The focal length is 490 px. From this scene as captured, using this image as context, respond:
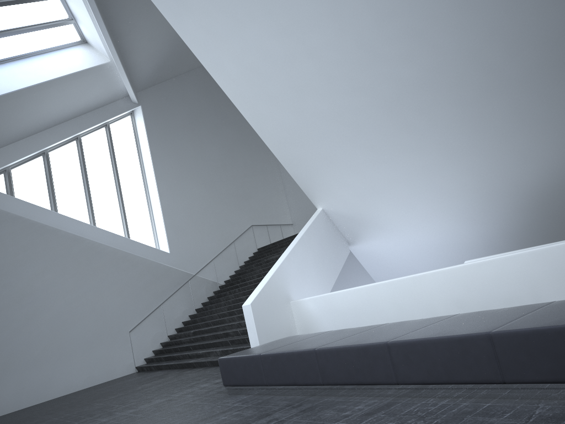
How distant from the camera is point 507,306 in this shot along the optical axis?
7.92 meters

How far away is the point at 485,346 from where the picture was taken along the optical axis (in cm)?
424

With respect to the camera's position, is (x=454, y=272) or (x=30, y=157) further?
(x=30, y=157)

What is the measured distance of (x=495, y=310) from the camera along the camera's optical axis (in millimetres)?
5522

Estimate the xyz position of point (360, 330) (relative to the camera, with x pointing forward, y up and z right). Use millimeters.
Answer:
(6704, -1629, 1062)

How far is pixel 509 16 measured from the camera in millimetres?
7484

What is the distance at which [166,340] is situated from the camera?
16.7 m

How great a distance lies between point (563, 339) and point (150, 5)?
1542cm

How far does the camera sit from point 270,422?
206 inches

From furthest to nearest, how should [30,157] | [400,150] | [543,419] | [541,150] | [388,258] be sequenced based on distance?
[388,258] > [30,157] > [400,150] > [541,150] > [543,419]

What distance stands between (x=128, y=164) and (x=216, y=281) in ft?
18.5

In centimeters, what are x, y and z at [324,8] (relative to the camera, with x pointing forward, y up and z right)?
(892, 371, 76)

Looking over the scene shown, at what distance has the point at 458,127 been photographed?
10.0 meters

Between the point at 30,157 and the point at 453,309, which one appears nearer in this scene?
the point at 453,309

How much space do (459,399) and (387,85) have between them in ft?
22.7

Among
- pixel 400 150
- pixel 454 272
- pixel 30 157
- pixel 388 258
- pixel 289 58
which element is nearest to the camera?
pixel 454 272

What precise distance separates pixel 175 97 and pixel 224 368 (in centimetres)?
1542

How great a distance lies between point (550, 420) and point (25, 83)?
46.2 ft

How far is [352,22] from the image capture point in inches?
351

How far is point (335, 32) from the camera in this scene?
928 cm

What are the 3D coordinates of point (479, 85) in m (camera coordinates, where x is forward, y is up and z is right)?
(8.86, 2.29, 3.57)

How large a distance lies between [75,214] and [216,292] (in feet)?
19.7
